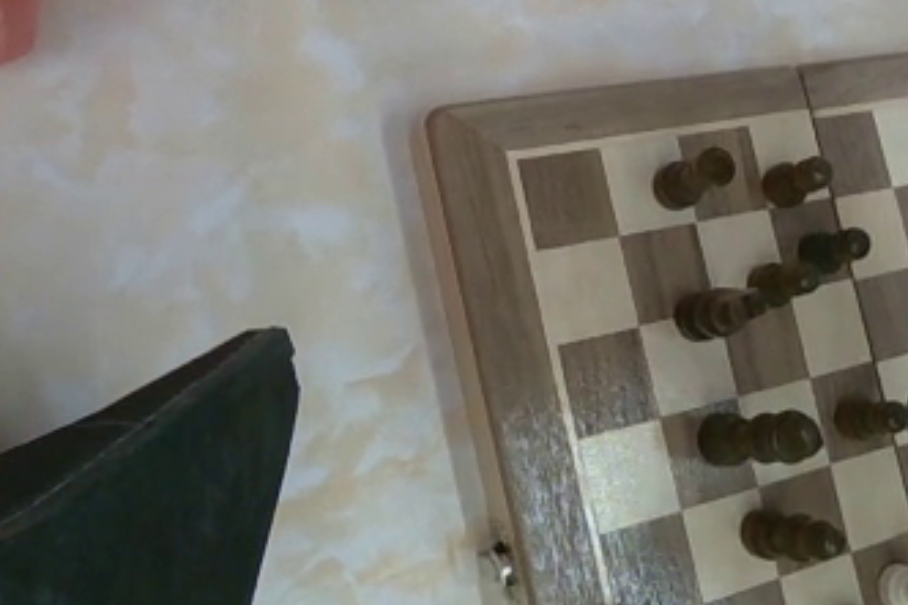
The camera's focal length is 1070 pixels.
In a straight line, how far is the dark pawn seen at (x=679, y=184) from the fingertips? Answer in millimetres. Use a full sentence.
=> From the end effector fingertips to the dark pawn seen at (x=679, y=184) it is 213 millimetres.
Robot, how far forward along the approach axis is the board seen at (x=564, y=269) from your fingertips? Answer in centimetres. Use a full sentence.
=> Projected onto the approach axis, the distance from the fingertips to the board seen at (x=564, y=269) comes to 13.3 centimetres.
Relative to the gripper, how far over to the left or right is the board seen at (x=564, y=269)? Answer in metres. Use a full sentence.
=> Measured left/right from the fingertips, the board seen at (x=564, y=269) sits 0.010 metres to the left.
